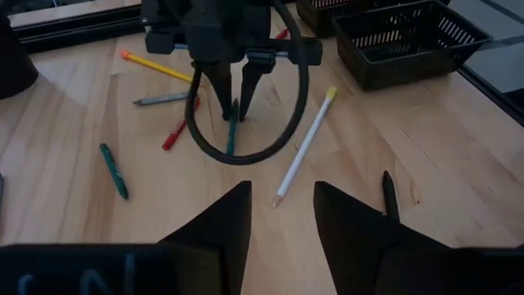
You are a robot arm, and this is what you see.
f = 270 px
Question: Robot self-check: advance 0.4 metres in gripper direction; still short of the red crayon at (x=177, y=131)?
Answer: No

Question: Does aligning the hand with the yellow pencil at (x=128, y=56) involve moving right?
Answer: No

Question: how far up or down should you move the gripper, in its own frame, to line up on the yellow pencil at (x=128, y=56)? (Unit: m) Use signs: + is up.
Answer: 0.053

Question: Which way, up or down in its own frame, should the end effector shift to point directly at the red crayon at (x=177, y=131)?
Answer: down

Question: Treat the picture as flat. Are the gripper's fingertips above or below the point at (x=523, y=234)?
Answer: Above

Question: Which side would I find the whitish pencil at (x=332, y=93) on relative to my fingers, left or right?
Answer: right

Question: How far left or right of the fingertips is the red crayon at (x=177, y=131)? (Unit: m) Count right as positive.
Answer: -0.114

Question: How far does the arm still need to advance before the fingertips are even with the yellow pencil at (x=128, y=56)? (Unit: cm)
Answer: 35.9

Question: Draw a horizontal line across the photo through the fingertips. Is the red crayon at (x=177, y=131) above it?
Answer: Yes

